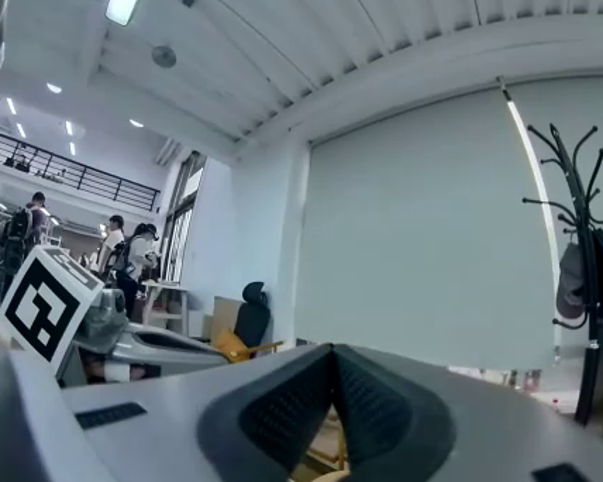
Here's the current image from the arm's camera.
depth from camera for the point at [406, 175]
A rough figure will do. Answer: Around 134 centimetres.
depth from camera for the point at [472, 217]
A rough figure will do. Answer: Around 99 centimetres.
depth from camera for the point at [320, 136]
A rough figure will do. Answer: Around 204 centimetres.
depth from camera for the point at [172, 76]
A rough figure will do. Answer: Around 171 centimetres.
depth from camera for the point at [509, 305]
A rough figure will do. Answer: Around 77 centimetres.
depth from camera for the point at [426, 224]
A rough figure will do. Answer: Around 119 centimetres.
